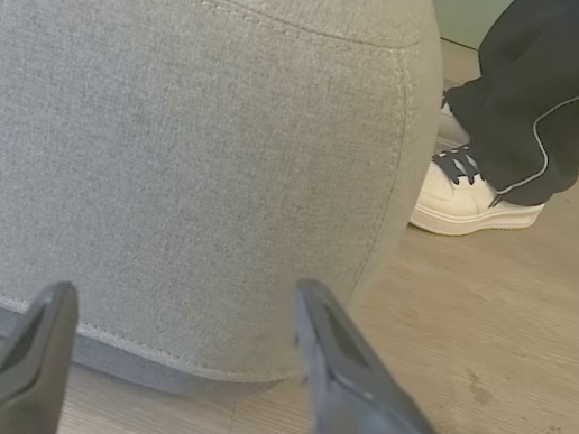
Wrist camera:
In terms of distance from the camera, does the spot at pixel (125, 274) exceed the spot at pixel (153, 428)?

No

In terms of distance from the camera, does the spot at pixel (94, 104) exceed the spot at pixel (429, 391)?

No

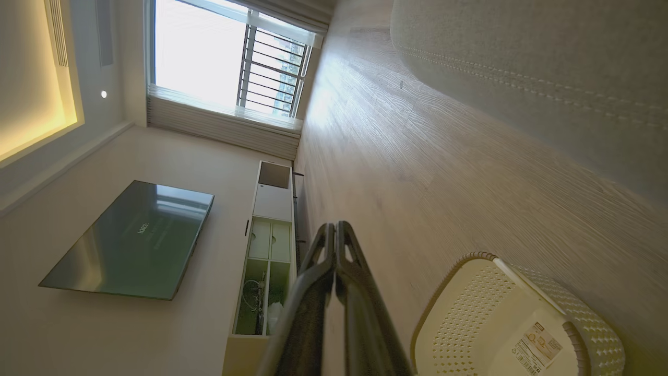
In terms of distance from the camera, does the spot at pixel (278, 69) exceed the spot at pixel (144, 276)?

Yes

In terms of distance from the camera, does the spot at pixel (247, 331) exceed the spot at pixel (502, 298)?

Yes

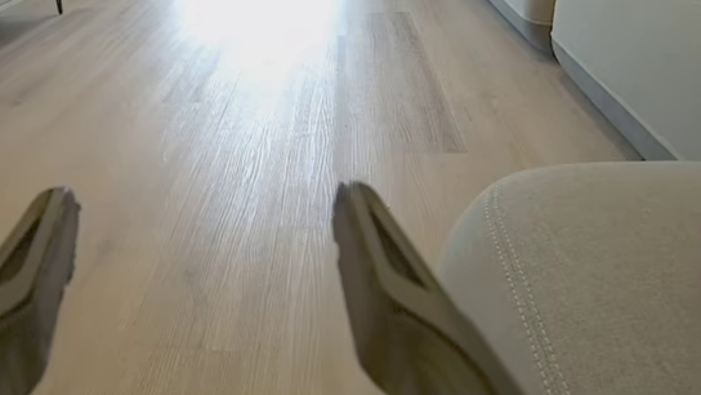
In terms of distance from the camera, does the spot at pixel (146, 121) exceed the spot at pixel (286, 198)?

Yes

